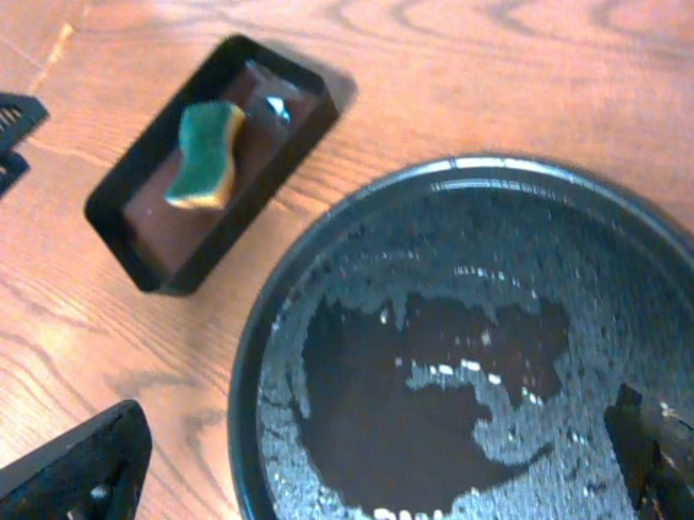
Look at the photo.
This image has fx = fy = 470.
[request] Where along the depth axis is the spot at pixel column 517, row 414, counting from the camera? Reply in plain English.
[reply] Somewhere near 31 cm.
[request] If you stretched a string from the spot at pixel column 525, row 341 straight to the spot at pixel column 665, row 333, how long would it be? Reply in plain English.
[reply] I'd say 9 cm.
[request] ok so the spot at pixel column 525, row 341 and the spot at pixel column 162, row 448, which one is further away from the camera in this shot
Reply in plain English.
[reply] The spot at pixel column 162, row 448 is the more distant one.
[request] Is the spot at pixel column 665, row 333 at a shallower depth than the spot at pixel column 109, row 87?
[reply] Yes.
[request] Need depth of the spot at pixel column 313, row 294 from the camera. Reply in plain English.
[reply] Roughly 41 cm.
